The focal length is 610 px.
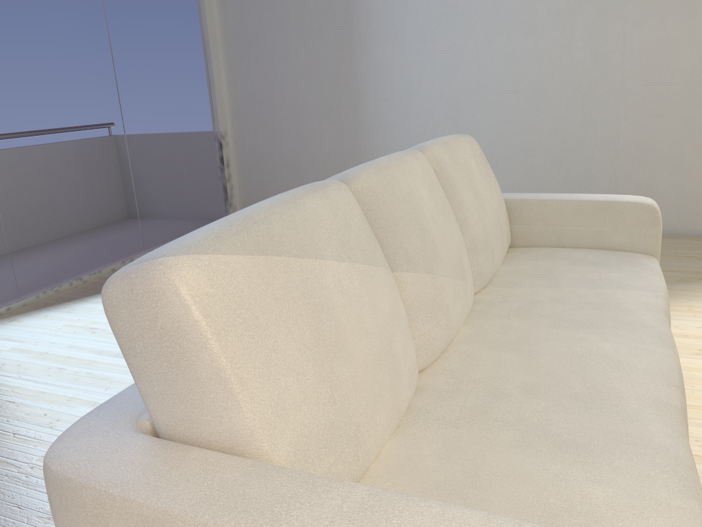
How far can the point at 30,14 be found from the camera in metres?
3.34

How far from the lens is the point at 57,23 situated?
350 cm

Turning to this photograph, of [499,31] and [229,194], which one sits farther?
[229,194]

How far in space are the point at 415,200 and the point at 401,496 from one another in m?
0.97

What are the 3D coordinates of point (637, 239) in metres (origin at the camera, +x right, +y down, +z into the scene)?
(1.10, -0.09, 2.32)

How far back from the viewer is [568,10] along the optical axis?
3.80 metres

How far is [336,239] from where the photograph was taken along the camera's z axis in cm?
116

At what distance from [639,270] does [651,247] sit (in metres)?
0.29

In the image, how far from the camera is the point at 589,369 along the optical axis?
1.40m

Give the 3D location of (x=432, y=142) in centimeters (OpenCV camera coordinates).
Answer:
(26, -39, 198)

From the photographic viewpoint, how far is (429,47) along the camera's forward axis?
420cm

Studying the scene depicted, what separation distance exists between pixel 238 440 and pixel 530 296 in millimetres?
1292

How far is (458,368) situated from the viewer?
1.46 meters

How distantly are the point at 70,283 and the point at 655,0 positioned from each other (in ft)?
12.7

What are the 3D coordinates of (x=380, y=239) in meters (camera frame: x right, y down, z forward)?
(0.07, -0.06, 1.40)

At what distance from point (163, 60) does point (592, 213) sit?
3.24 meters

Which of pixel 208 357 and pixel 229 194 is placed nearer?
pixel 208 357

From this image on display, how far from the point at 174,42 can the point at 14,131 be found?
153 cm

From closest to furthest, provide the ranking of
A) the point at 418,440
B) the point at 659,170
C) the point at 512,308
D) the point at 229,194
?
the point at 418,440, the point at 512,308, the point at 659,170, the point at 229,194

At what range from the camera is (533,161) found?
414 cm

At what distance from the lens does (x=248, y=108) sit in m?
4.90

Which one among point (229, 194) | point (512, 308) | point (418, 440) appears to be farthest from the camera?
point (229, 194)
